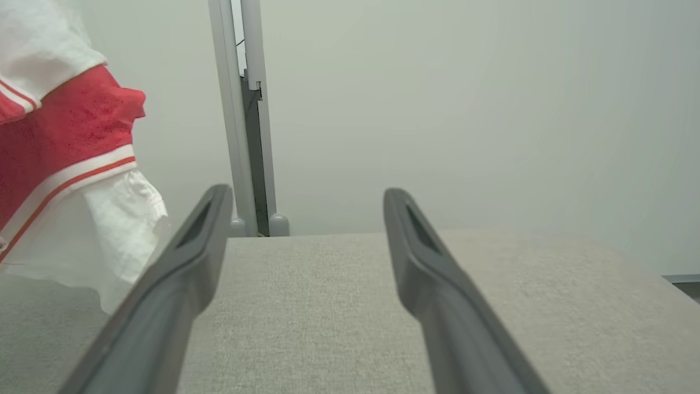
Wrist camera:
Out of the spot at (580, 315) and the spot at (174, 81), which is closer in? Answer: the spot at (580, 315)
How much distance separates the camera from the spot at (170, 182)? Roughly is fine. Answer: 695 millimetres
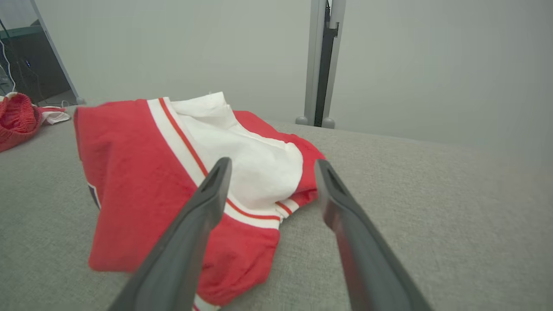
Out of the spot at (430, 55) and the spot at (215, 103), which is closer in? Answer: the spot at (215, 103)
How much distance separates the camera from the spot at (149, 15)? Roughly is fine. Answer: 619 millimetres
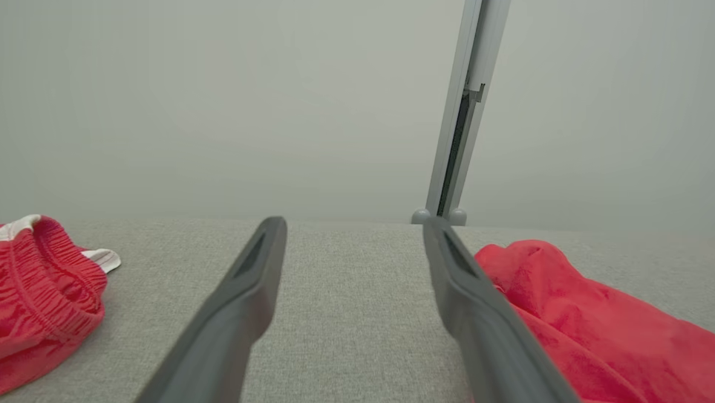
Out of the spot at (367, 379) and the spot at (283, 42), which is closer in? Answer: the spot at (367, 379)
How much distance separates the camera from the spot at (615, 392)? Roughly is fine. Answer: 188 millimetres
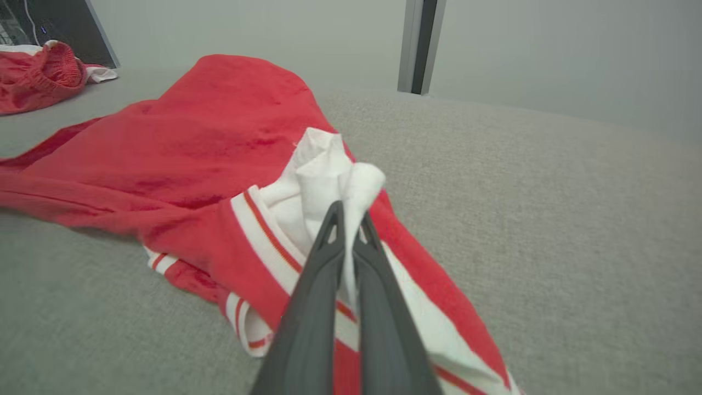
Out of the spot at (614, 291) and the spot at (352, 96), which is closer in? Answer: the spot at (614, 291)
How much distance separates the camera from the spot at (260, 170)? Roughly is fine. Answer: 181 millimetres
